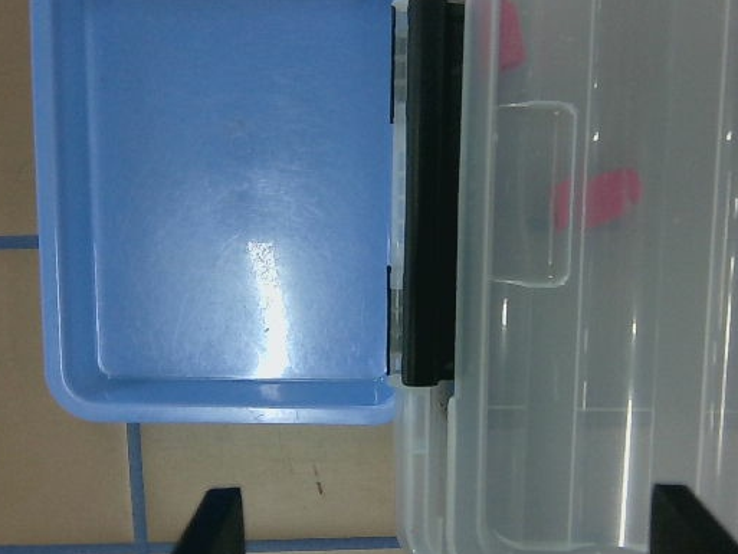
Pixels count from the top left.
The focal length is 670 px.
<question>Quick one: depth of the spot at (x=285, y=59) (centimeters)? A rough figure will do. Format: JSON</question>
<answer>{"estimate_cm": 47}</answer>
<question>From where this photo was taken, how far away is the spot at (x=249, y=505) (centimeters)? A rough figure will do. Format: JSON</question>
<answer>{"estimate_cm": 52}</answer>
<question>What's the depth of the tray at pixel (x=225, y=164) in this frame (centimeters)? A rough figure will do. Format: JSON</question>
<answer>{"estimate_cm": 48}</answer>
